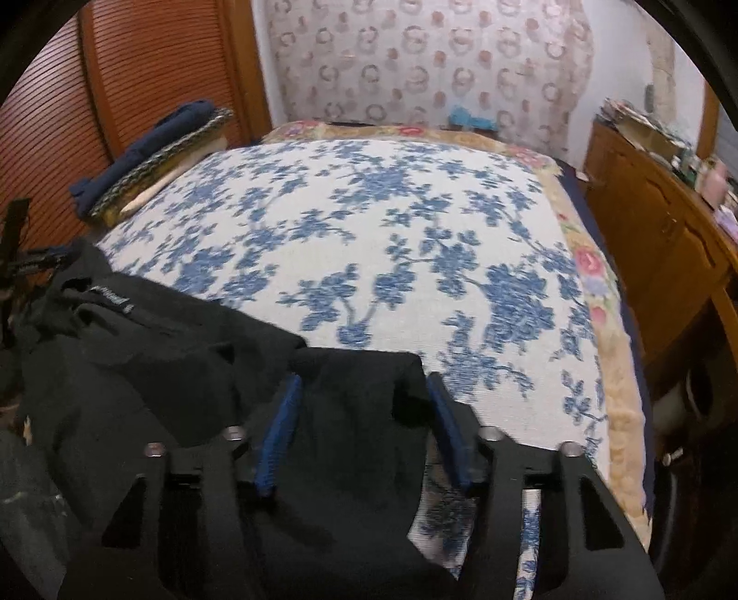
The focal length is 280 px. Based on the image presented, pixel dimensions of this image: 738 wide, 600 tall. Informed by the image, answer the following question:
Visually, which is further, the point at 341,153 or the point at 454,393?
the point at 341,153

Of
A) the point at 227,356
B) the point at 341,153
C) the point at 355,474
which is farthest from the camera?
the point at 341,153

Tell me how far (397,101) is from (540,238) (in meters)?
1.950

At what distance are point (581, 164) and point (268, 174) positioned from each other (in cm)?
213.4

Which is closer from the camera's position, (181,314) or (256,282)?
(181,314)

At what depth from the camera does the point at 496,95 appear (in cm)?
130.7

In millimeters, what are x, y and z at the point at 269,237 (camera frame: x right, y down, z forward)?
(-70, -52, 206)

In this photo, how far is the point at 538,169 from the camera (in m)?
0.901

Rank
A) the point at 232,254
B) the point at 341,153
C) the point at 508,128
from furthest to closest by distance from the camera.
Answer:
the point at 508,128
the point at 341,153
the point at 232,254

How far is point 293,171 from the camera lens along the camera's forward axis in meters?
0.287

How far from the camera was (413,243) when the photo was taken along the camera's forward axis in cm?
18.6

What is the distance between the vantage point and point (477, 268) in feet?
0.548

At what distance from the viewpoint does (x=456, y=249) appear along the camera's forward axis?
18.0cm

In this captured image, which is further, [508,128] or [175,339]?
[508,128]

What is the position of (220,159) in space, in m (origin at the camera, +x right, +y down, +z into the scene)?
(-0.224, -0.232, 0.370)

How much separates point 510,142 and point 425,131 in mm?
833

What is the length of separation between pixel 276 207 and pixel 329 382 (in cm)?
18.0

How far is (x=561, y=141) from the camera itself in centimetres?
130.7

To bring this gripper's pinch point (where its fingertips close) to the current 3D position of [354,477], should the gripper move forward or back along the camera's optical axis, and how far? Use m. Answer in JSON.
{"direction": "back", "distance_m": 0.031}

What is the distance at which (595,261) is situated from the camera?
21.09 inches

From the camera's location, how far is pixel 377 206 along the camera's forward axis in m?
0.221

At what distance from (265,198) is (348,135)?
3.762 feet

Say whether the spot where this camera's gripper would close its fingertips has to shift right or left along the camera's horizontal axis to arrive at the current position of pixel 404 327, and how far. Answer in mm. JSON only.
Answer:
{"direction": "right", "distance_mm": 21}

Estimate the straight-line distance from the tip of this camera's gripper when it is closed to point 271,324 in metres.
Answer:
0.062

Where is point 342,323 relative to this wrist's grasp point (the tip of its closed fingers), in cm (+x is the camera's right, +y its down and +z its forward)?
(-1.1, -2.7, 2.0)

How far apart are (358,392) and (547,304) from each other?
122mm

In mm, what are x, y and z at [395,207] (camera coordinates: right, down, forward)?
(27, -78, 217)
